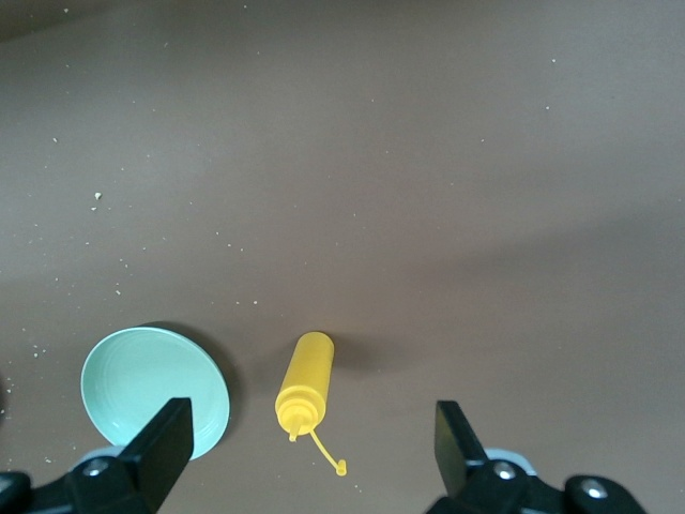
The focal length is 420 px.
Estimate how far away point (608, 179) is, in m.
0.445
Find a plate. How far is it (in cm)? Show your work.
Location: (141, 366)
Opposite edges: (82, 376), (229, 403)
Span in pixels = √((229 − 82)² + (403 − 376)²) = 149 px
Actual span ≈ 19.7 cm
Distance = focal length × actual span ÷ span in pixels = 420 × 19.7 ÷ 149 = 55.5 cm
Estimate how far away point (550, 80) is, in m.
0.426
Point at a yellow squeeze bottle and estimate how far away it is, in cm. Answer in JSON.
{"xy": [301, 401], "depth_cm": 38.0}
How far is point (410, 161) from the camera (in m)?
0.457
